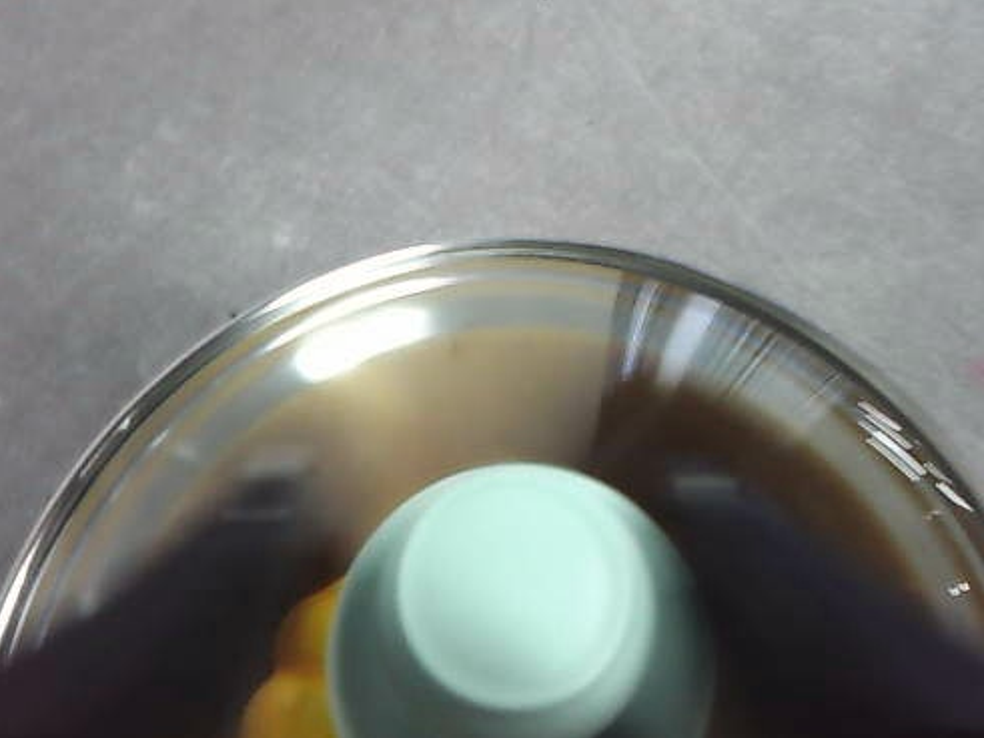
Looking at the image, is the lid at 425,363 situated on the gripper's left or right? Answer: left
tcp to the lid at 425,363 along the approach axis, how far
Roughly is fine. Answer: 2in
